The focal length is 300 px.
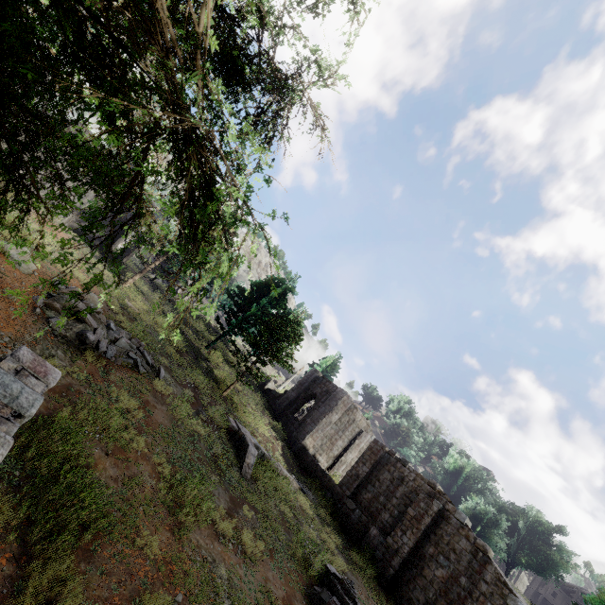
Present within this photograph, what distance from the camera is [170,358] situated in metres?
18.3

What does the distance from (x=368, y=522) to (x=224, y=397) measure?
1206 cm

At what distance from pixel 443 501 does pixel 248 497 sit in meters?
12.1

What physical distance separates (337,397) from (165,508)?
20.3 m

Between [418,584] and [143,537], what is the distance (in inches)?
613

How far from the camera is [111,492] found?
7.30 metres

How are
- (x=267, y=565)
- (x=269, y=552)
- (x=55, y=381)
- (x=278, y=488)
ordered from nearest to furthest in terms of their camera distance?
(x=55, y=381)
(x=267, y=565)
(x=269, y=552)
(x=278, y=488)

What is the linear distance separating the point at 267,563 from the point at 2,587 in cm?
797

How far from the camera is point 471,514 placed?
38.9 meters

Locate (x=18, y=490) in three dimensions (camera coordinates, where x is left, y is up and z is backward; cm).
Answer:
(541, -357, -576)

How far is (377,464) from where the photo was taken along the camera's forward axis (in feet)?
70.9

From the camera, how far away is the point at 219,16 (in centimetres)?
446

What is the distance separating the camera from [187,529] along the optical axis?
8328mm

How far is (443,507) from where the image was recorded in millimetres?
17438

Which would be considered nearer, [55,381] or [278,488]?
[55,381]

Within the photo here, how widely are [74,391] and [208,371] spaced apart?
13576 mm

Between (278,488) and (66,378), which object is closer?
(66,378)

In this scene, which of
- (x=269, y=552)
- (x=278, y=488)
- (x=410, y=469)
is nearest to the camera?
(x=269, y=552)

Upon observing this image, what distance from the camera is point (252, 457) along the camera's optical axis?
15.4 meters

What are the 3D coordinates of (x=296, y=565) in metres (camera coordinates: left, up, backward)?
(0.23, -9.85, -11.31)

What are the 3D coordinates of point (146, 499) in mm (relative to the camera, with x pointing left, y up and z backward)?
(4267, -5375, -8250)

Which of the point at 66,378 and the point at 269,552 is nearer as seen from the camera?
the point at 66,378

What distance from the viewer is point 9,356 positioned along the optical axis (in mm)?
4734
